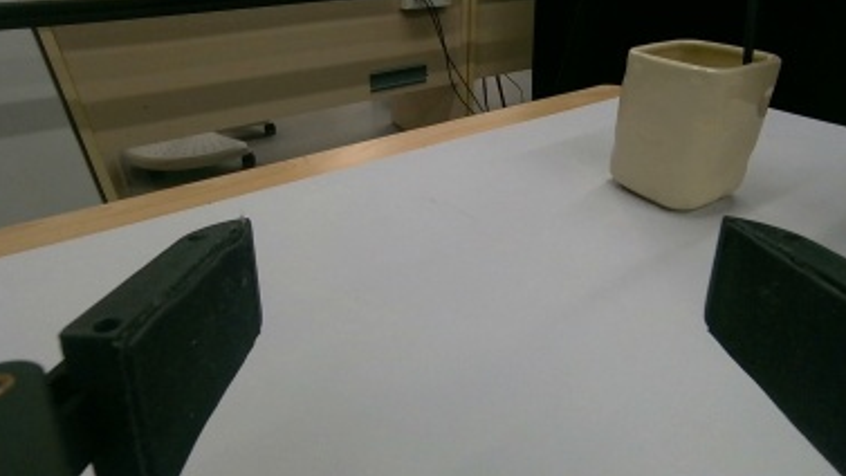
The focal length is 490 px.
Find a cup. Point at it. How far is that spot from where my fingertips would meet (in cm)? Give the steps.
Where the fingertips would meet: at (470, 241), depth ≈ 11.4 cm
Cup: at (694, 95), depth ≈ 31.5 cm
Ahead = object depth - fingertip depth = 31.5 - 11.4 = 20.1 cm
Right of the fingertips ≈ 16.3 cm
Down from the fingertips ≈ -8.1 cm
Distance = √(ahead² + right² + down²) = √(20.1² + 16.3² + (-8.1)²) = 27.1 cm
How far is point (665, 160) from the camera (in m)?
0.346
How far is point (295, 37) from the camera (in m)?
1.333
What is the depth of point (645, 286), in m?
0.288
